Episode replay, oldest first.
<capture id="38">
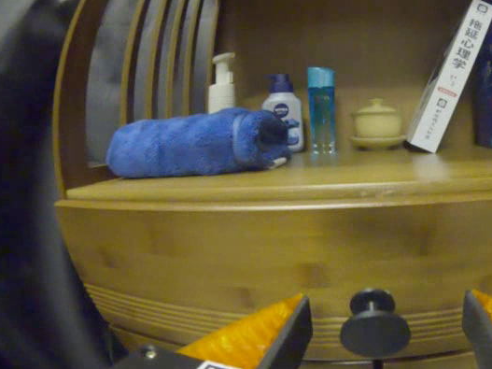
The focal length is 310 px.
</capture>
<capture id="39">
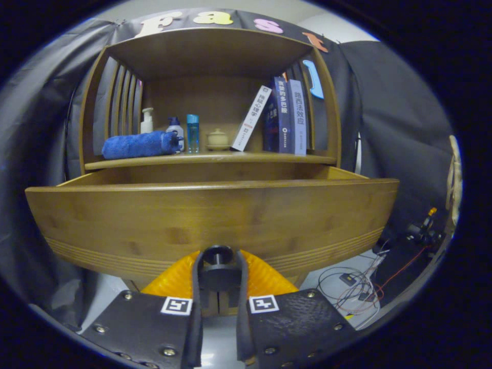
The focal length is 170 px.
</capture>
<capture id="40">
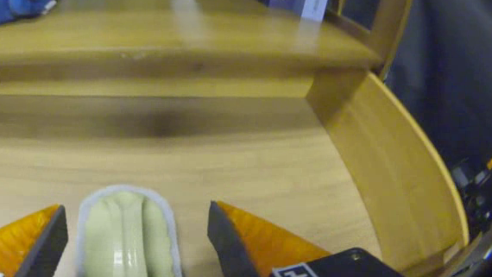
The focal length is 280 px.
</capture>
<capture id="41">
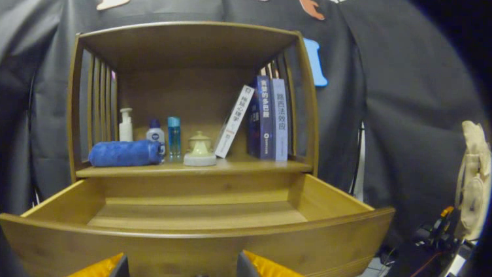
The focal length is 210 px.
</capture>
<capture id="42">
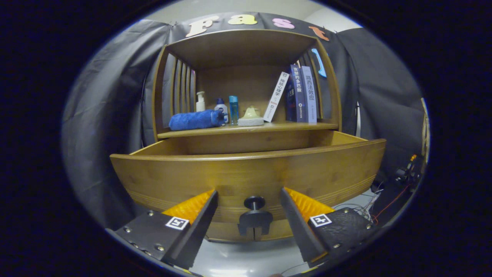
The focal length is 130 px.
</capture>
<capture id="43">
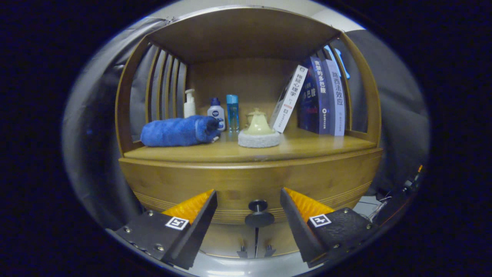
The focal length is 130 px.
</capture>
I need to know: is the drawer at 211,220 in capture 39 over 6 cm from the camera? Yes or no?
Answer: Yes.
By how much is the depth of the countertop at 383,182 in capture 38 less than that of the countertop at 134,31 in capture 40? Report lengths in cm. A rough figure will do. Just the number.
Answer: 4
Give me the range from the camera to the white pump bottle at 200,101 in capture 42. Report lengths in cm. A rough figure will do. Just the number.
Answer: 53
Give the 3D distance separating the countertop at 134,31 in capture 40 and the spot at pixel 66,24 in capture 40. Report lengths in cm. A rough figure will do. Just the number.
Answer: 7
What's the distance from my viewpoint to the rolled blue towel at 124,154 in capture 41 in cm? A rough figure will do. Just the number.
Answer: 42
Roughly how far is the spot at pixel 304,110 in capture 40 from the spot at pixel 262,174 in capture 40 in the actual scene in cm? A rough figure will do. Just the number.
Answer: 15
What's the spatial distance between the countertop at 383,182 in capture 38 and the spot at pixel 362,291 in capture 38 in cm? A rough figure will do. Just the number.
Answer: 8
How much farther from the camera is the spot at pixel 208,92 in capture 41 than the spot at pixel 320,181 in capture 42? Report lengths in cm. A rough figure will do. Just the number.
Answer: 63
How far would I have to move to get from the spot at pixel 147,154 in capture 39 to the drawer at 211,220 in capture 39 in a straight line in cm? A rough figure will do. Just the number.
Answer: 27
